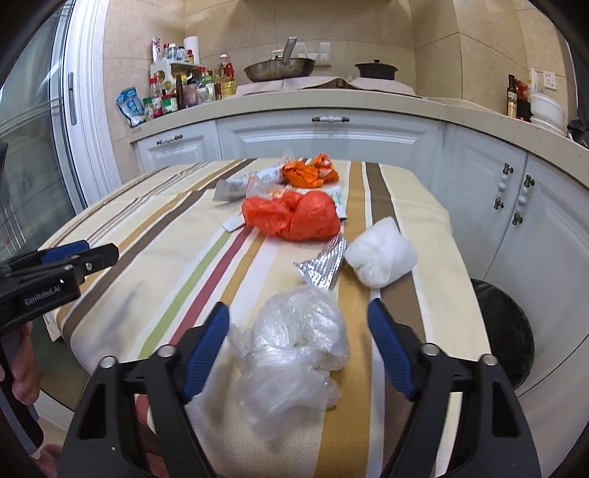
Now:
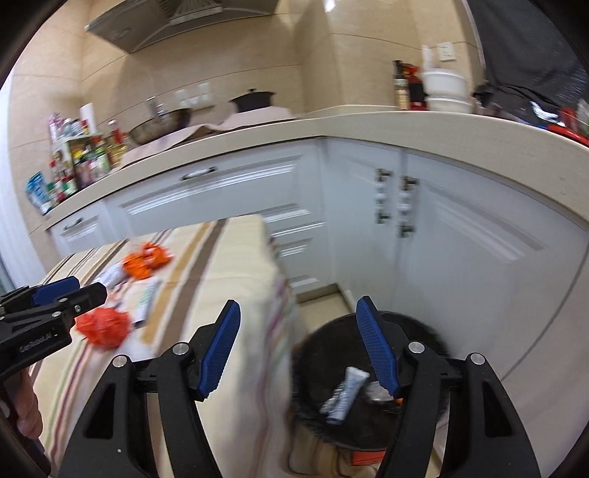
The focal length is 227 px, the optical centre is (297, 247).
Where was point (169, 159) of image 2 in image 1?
[301, 98]
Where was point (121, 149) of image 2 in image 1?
[229, 83]
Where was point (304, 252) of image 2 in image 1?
hidden
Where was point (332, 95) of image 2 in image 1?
[451, 87]
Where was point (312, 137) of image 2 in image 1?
[437, 119]
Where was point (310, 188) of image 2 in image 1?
[424, 164]
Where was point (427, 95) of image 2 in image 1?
[532, 114]
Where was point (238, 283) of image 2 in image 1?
[430, 211]
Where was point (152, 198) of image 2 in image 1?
[272, 131]
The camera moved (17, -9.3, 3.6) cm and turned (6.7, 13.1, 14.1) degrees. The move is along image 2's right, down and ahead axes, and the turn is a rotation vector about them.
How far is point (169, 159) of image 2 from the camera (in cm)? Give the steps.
Same point in image 1: (301, 98)
Lens distortion: too large to triangulate
Depth ≈ 57.7 cm
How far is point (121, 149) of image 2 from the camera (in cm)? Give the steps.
Same point in image 1: (229, 83)
Lens distortion: too large to triangulate
Depth ≈ 75.4 cm
